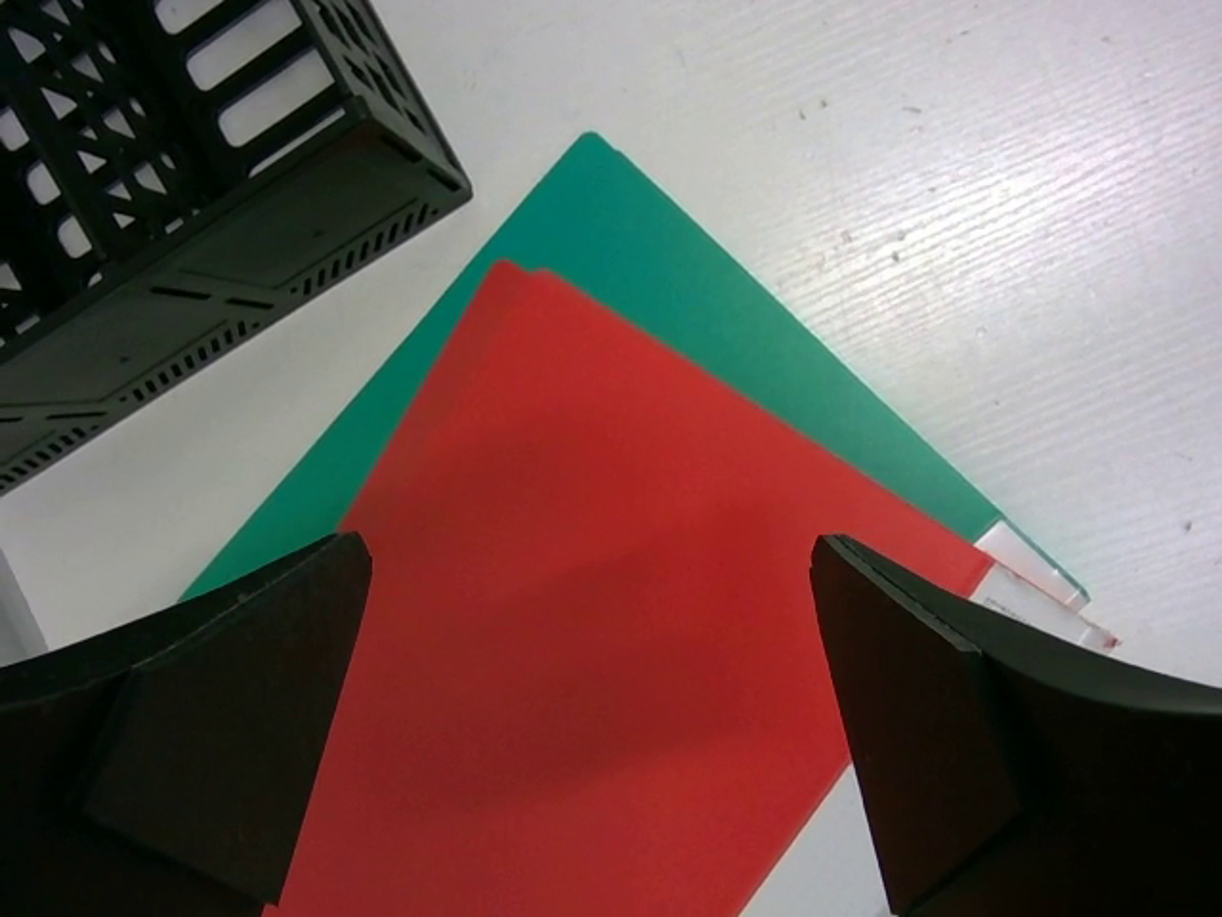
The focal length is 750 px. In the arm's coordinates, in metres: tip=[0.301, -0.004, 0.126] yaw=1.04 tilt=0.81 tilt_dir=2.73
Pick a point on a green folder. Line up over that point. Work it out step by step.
Green folder: at (596, 224)
Going straight down, the gripper lands at: (641, 486)
Offset right in the picture ≈ -0.016 m
Offset up in the picture ≈ 0.095 m
Picture right, in the arm's axes = (cos(yaw), sin(yaw)) = (cos(1.04), sin(1.04)) = (0.506, 0.862)
Picture up, in the arm's axes = (-sin(yaw), cos(yaw)) = (-0.862, 0.506)
Move = offset right × picture right + offset up × picture up = -0.016 × (0.506, 0.862) + 0.095 × (-0.862, 0.506) = (-0.090, 0.034) m
Target = tip + move = (0.301, -0.004) + (-0.090, 0.034) = (0.211, 0.030) m
Distance to move = √((-0.090)² + 0.034²) = 0.096 m
Already lined up (within 0.02 m)? 0.096 ≥ 0.02, so no
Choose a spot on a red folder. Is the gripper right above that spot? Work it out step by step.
Red folder: at (587, 725)
Going straight down, the gripper lands at: (641, 486)
Offset right in the picture ≈ -0.019 m
Offset up in the picture ≈ -0.086 m
Picture right, in the arm's axes = (cos(yaw), sin(yaw)) = (cos(1.04), sin(1.04)) = (0.506, 0.862)
Picture up, in the arm's axes = (-sin(yaw), cos(yaw)) = (-0.862, 0.506)
Move = offset right × picture right + offset up × picture up = -0.019 × (0.506, 0.862) + (-0.086) × (-0.862, 0.506) = (0.065, -0.060) m
Target = tip + move = (0.301, -0.004) + (0.065, -0.060) = (0.366, -0.064) m
Distance to move = √(0.065² + (-0.060)²) = 0.088 m
Lined up (within 0.02 m)? 0.088 ≥ 0.02, so no
